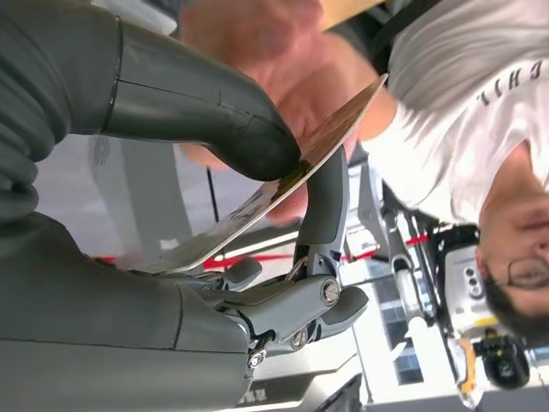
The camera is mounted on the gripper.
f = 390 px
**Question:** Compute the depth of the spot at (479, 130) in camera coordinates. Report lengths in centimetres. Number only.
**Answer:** 63.1

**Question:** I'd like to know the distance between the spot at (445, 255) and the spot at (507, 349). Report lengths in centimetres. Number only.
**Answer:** 40.3

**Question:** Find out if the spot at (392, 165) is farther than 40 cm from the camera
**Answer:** yep

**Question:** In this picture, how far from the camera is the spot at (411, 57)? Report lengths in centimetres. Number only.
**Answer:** 68.0

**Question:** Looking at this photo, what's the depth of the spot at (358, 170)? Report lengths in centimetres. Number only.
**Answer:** 326.9

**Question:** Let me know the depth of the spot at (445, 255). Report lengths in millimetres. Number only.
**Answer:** 1544

